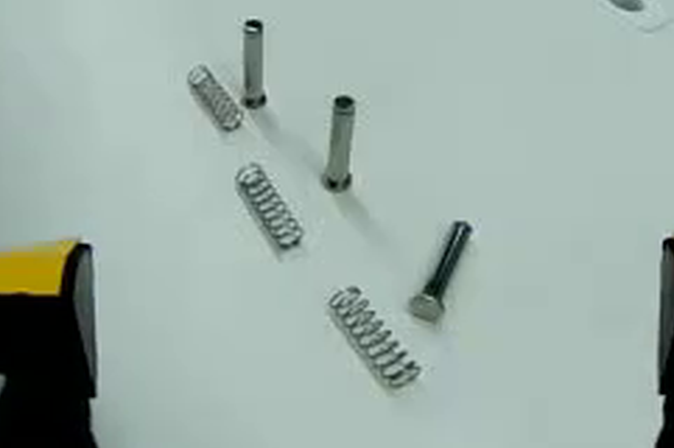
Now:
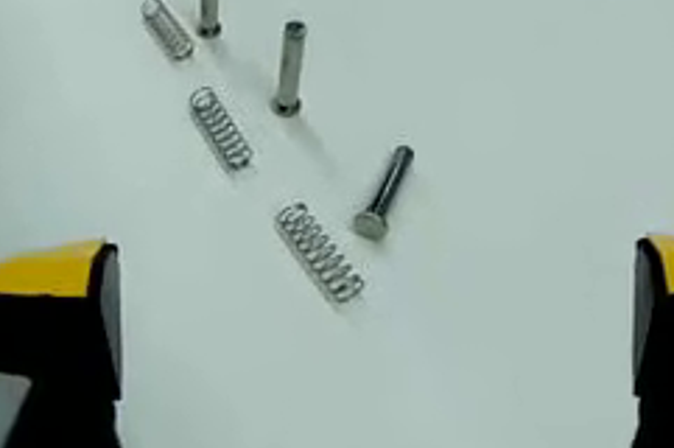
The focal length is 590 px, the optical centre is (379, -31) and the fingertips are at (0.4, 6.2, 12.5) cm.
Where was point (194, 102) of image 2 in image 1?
[242, 178]
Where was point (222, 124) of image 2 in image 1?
[271, 202]
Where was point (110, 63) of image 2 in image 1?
[156, 133]
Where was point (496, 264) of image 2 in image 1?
[556, 340]
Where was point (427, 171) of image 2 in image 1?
[484, 242]
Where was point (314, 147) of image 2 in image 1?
[367, 223]
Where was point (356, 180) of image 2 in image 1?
[411, 259]
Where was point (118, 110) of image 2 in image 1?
[165, 183]
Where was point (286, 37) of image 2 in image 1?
[335, 112]
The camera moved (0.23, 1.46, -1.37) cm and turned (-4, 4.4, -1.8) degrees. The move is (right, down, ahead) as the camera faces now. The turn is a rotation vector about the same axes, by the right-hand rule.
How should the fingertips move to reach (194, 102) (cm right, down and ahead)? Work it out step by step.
Match in image 1: (242, 178)
Lens distortion: too large to triangulate
Depth ≈ 30.8 cm
Right of the camera ≈ -10.2 cm
Down from the camera ≈ 7.3 cm
Offset = (right, down, depth) - fingertips = (-10.2, 7.3, 30.8) - (0.4, 6.2, 12.5) = (-10.6, 1.1, 18.3) cm
Would closing now pinch that exact spot? no
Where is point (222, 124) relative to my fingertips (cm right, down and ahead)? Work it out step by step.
Match in image 1: (271, 202)
Lens distortion: too large to triangulate
Depth ≈ 30.2 cm
Right of the camera ≈ -8.4 cm
Down from the camera ≈ 8.3 cm
Offset = (right, down, depth) - fingertips = (-8.4, 8.3, 30.2) - (0.4, 6.2, 12.5) = (-8.8, 2.1, 17.7) cm
Would closing now pinch that exact spot? no
